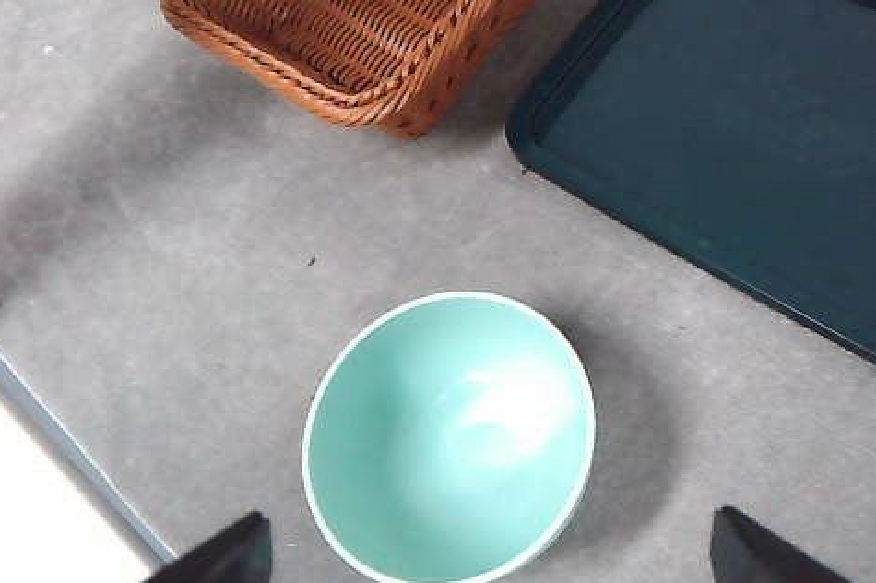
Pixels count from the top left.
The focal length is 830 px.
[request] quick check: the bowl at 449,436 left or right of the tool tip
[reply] For the bowl at 449,436, it's left.
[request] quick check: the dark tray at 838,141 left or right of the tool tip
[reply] For the dark tray at 838,141, it's right.
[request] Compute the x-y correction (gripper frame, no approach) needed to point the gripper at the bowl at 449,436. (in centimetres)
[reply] You'd move 1.9cm left and 10.6cm down.
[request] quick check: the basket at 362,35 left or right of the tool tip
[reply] For the basket at 362,35, it's left.
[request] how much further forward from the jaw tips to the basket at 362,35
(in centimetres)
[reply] The basket at 362,35: 40.9cm.
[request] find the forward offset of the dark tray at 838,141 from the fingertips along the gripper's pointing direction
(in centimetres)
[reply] About 27.7cm along the axis.
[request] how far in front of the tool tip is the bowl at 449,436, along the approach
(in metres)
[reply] About 0.231m, forward only.
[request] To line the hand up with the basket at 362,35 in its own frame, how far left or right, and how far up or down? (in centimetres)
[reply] Shift 7.4cm left and 6.0cm up.
